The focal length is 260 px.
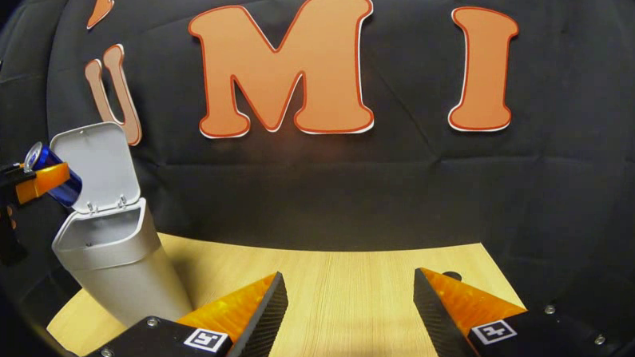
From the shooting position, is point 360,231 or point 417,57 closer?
point 417,57

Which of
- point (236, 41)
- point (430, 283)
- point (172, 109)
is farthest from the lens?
point (172, 109)

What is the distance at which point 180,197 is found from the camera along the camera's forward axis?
2.160 ft

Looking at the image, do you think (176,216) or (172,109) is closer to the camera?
(172,109)

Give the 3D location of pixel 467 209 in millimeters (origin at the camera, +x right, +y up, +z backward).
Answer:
(395, -99, -584)

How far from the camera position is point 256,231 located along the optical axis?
2.233 feet

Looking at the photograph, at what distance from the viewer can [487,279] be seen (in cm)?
48.3

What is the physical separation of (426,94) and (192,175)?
60.6 cm

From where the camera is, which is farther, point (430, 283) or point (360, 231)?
point (360, 231)

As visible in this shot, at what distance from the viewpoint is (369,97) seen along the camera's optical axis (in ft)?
1.572

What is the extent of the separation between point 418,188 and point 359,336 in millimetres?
404

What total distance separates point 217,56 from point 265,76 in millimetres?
121

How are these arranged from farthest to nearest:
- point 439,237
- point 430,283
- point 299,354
1. point 439,237
2. point 299,354
3. point 430,283

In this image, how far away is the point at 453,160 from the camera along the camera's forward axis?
1.730ft

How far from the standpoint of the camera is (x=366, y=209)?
612 mm

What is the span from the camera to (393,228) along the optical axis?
2.077 feet

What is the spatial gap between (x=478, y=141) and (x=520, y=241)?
450mm

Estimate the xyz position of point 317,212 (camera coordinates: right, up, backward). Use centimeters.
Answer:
(-0.1, -9.7, -62.8)

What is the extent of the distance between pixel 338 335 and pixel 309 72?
23.38 inches

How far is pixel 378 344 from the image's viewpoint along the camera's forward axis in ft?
1.242

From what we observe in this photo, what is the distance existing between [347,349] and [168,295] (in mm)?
362

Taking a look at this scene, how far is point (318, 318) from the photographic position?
0.465 meters

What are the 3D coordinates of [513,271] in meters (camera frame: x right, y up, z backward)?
(0.675, -0.392, -0.637)
